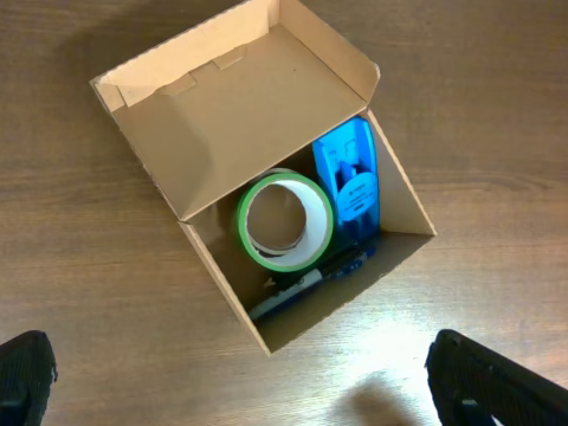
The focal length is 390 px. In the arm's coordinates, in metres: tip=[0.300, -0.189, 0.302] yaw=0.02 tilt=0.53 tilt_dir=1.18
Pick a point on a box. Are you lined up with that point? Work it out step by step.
Box: at (223, 102)
Where the gripper would land: (176, 252)
Gap right in the picture ≈ 0.036 m
Gap up in the picture ≈ 0.142 m
Picture right, in the arm's axes = (cos(yaw), sin(yaw)) = (cos(0.02), sin(0.02)) = (1.000, 0.020)
Picture up, in the arm's axes = (-sin(yaw), cos(yaw)) = (-0.020, 1.000)
Move = gap right × picture right + gap up × picture up = 0.036 × (1.000, 0.020) + 0.142 × (-0.020, 1.000) = (0.033, 0.143) m
Target = tip + move = (0.300, -0.189) + (0.033, 0.143) = (0.333, -0.046) m
Length of the move = √(0.033² + 0.143²) = 0.147 m
Lined up (within 0.02 m)? 0.147 ≥ 0.02, so no
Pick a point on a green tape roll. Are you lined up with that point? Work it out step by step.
Green tape roll: at (304, 253)
Where the gripper would land: (176, 252)
Gap right in the picture ≈ 0.116 m
Gap up in the picture ≈ 0.003 m
Picture right, in the arm's axes = (cos(yaw), sin(yaw)) = (cos(0.02), sin(0.02)) = (1.000, 0.020)
Picture up, in the arm's axes = (-sin(yaw), cos(yaw)) = (-0.020, 1.000)
Move = gap right × picture right + gap up × picture up = 0.116 × (1.000, 0.020) + 0.003 × (-0.020, 1.000) = (0.116, 0.005) m
Target = tip + move = (0.300, -0.189) + (0.116, 0.005) = (0.416, -0.184) m
Length of the move = √(0.116² + 0.005²) = 0.116 m
Lined up (within 0.02 m)? 0.116 ≥ 0.02, so no
